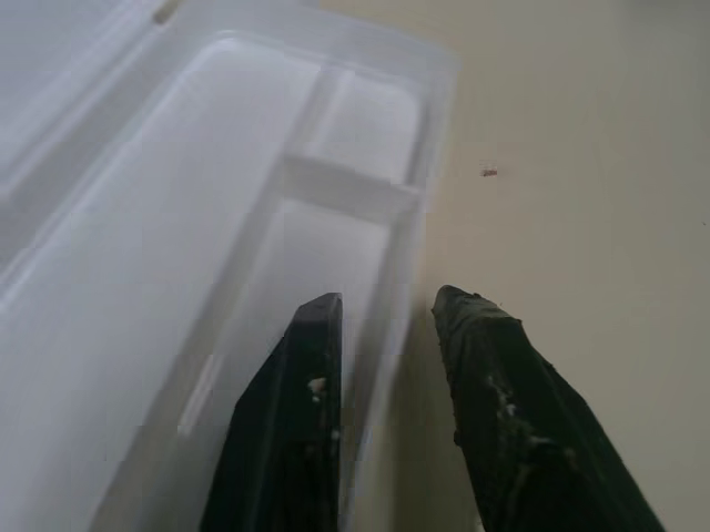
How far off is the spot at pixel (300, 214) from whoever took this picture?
About 5 in from the camera.
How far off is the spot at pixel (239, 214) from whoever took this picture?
About 5 in from the camera.
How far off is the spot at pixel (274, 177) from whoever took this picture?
About 5 in from the camera.
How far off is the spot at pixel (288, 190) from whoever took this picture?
About 5 in from the camera.
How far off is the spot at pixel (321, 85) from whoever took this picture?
About 6 in from the camera.
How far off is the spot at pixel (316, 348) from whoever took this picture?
About 3 in from the camera.
